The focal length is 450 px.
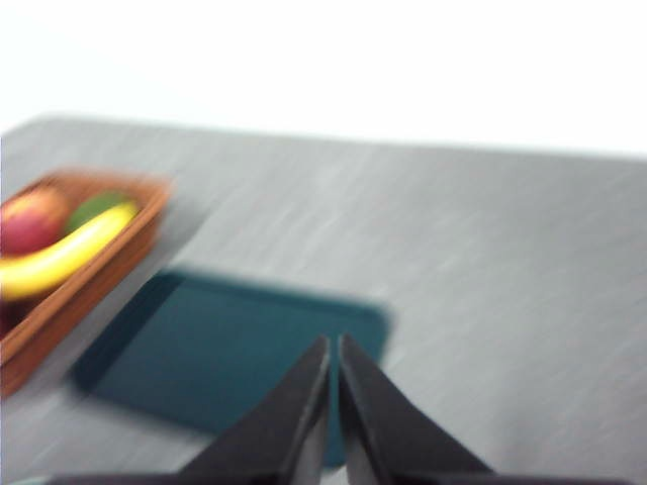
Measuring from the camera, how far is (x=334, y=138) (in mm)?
740

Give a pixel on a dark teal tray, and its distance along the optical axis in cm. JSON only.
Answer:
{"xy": [234, 359], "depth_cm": 41.5}

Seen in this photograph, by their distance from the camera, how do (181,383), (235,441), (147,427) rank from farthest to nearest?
(181,383), (147,427), (235,441)

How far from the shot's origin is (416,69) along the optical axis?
642mm

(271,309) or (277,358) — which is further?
(271,309)

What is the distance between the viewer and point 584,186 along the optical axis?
58.8cm

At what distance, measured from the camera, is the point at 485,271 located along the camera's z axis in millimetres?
482

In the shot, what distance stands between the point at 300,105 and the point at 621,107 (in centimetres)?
44.9

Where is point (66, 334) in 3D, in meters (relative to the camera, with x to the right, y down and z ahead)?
(-0.258, 0.091, 0.446)

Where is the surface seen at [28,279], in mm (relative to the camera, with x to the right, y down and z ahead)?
(-301, 38, 455)

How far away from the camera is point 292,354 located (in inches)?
16.29

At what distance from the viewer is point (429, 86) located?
65.0 centimetres

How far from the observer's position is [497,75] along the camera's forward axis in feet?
2.013

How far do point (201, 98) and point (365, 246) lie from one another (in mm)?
443

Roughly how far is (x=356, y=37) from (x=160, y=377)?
50.4 cm

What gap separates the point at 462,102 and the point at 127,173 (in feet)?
1.682

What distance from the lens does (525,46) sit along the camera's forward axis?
58.3cm

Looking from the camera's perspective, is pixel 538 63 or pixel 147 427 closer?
pixel 147 427
